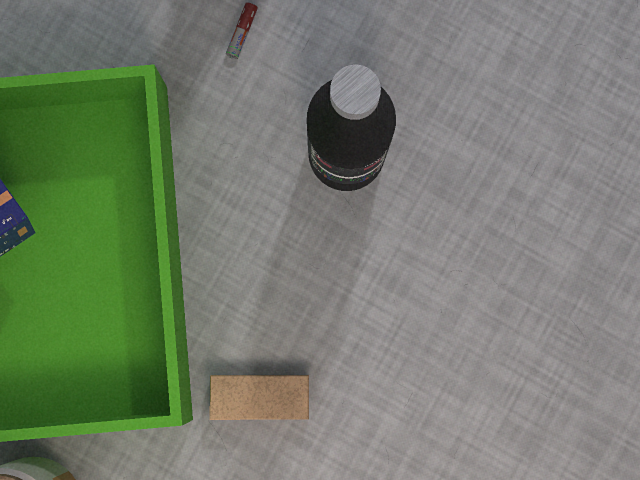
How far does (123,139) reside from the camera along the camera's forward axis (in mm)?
956

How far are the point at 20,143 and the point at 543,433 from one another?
462 mm

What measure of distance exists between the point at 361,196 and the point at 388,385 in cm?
14.8

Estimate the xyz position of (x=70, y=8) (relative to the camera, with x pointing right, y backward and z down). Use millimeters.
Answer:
(-197, -969, -183)

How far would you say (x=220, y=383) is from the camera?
3.019ft

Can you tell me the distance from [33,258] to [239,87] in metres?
0.208

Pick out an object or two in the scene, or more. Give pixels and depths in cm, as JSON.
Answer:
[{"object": "bottle", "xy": [350, 129], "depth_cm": 77.3}, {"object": "battery", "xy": [241, 30], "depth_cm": 95.7}]

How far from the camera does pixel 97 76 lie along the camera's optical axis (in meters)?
0.888

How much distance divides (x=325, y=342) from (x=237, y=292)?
78 millimetres

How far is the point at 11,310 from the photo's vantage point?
944 mm

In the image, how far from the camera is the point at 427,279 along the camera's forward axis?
0.949 metres

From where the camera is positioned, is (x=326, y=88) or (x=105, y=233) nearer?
(x=326, y=88)

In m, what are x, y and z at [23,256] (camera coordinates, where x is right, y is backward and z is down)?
(-0.229, -0.948, 0.013)

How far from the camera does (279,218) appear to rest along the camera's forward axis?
3.129ft

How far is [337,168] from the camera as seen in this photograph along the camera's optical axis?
0.848 meters

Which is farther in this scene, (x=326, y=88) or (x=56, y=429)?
(x=56, y=429)

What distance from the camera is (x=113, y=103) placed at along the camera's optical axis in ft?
3.146
